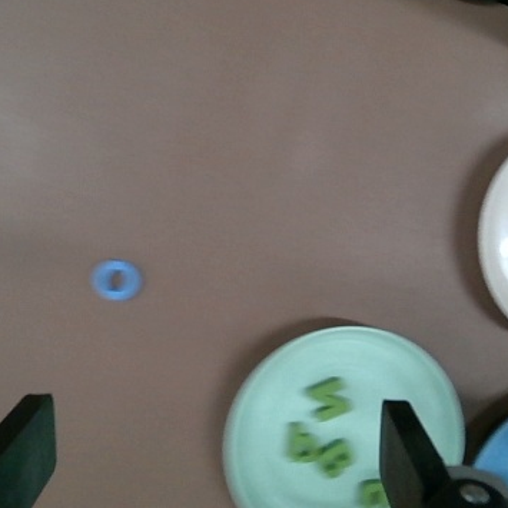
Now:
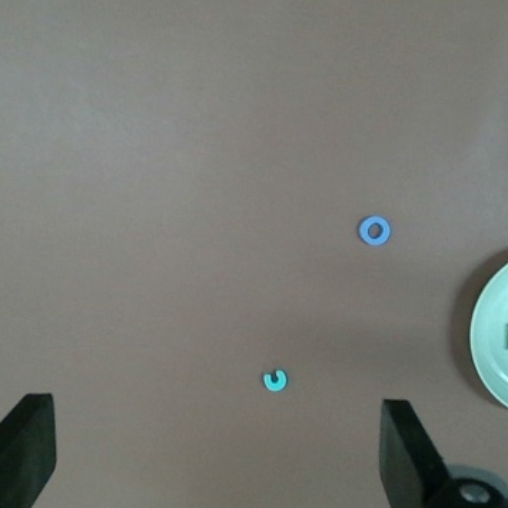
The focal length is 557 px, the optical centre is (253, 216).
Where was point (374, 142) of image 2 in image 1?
[128, 158]
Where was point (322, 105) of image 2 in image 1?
[60, 99]
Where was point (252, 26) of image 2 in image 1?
out of view
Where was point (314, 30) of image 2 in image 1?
out of view
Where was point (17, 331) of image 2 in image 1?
out of view
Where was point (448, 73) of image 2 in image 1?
[240, 78]
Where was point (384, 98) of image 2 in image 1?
[148, 100]
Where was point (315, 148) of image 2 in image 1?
[44, 157]
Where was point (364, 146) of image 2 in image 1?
[113, 163]
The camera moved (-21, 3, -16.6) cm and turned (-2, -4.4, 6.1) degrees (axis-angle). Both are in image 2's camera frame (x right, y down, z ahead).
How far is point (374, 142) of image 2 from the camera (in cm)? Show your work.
Same point in image 1: (128, 158)
Lens distortion: small
With the camera's turn undone = (128, 158) rotated by (2, 4.4, -6.1) degrees = (165, 151)
Parallax in x = 165 - 374 = -209 px
Pixels from centre = 165 - 253 = -88 px
Depth = (focal length * move right - pixels from centre * move ahead) / parallax = (557 * (-21) - (-88) * (-16.6)) / (-209) = (-11697 - 1460.8) / (-209) = -13157.8 / (-209) = 63.0 cm
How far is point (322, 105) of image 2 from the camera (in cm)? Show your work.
Same point in image 1: (60, 99)
Lens distortion: small
With the camera's turn undone = (60, 99) rotated by (2, 4.4, -6.1) degrees = (93, 100)
Parallax in x = 93 - 322 = -229 px
Pixels from centre = 93 - 253 = -160 px
Depth = (focal length * move right - pixels from centre * move ahead) / parallax = (557 * (-21) - (-160) * (-16.6)) / (-229) = (-11697 - 2656) / (-229) = -14353 / (-229) = 62.7 cm
